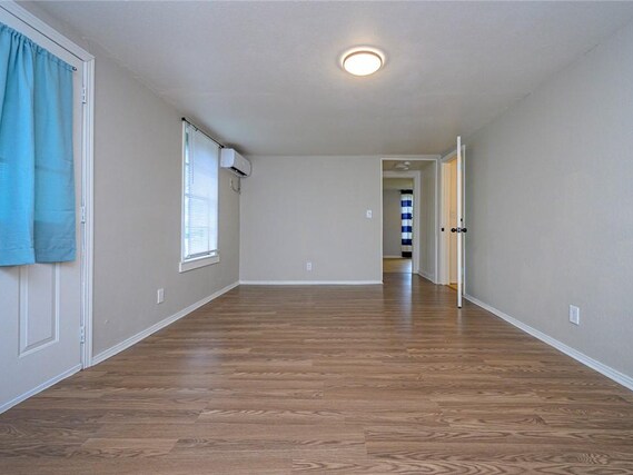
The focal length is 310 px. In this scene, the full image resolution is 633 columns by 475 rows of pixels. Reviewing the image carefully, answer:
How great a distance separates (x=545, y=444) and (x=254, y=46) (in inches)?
102

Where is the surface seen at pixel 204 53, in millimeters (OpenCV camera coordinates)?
(-776, -1261, 2111)

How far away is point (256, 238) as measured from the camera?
5.21 meters

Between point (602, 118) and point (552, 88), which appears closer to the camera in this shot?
point (602, 118)

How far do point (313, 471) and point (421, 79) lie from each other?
265 centimetres

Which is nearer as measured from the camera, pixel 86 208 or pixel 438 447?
pixel 438 447

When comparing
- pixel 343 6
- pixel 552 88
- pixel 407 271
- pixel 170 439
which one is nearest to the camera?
pixel 170 439

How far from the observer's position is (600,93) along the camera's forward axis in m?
2.08

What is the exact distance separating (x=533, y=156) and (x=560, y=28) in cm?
110

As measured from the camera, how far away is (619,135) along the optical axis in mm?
1936

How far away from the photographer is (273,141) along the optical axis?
14.2 feet

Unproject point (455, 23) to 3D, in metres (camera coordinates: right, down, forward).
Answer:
(0.80, -1.23, 1.85)

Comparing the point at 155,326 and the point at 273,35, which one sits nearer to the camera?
the point at 273,35

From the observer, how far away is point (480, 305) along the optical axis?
3.76 m

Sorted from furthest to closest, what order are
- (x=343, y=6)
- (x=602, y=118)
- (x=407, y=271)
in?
(x=407, y=271) > (x=602, y=118) > (x=343, y=6)

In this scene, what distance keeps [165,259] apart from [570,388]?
3.07 metres

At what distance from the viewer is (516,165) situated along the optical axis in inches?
119

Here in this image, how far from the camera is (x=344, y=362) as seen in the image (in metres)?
2.13

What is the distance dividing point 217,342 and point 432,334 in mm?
1800

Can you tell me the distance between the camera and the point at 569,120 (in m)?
2.36

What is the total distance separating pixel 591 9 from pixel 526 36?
294 mm

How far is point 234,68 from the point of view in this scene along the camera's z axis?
231 cm

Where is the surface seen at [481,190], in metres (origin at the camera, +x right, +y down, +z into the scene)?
(1.91, -0.55, 3.75)
